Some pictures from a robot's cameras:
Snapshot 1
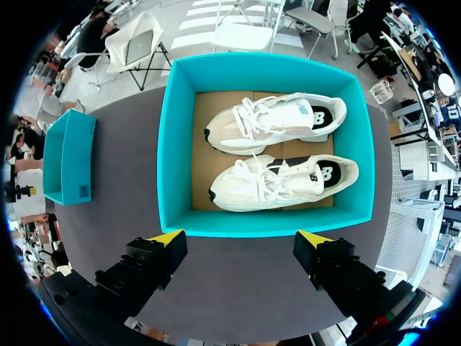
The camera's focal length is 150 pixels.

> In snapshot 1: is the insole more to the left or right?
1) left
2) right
2
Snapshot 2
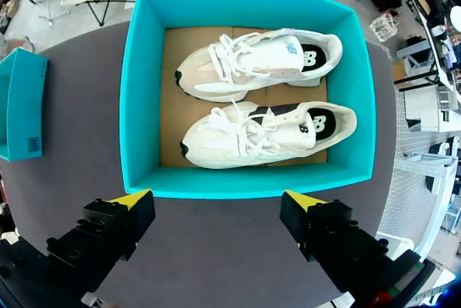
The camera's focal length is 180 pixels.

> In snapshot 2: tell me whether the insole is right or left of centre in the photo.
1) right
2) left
1
